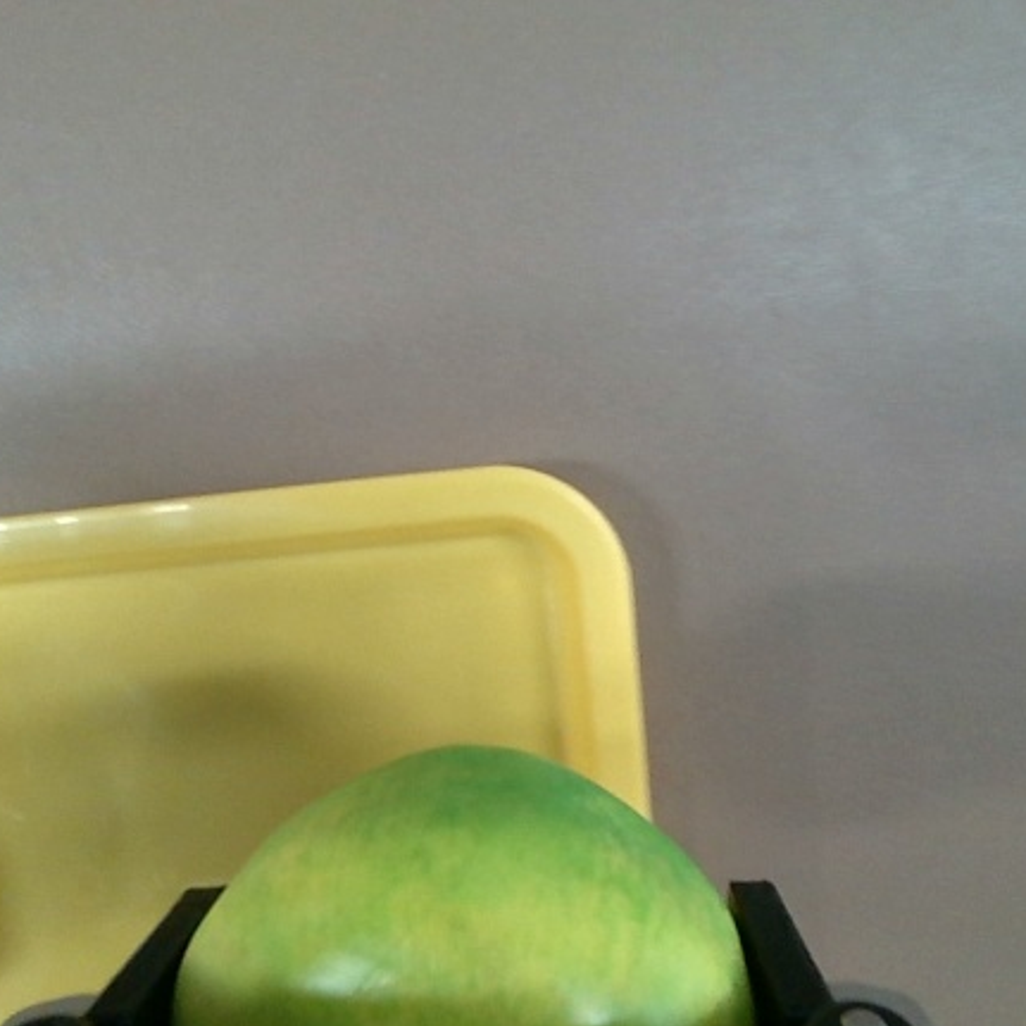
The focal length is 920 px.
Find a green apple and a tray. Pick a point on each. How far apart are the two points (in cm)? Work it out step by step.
Green apple: at (465, 951), depth ≈ 10.8 cm
Tray: at (55, 712), depth ≈ 30.0 cm
Gap across the image ≈ 15.0 cm
Depth gap = 30.0 - 10.8 = 19.2 cm
Straight-line distance = √(gap across the image² + depth gap²) = √(15.0² + 19.2²) = 24.4 cm
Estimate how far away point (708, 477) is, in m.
0.284
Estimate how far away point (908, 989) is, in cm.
31.7
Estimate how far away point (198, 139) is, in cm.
26.8
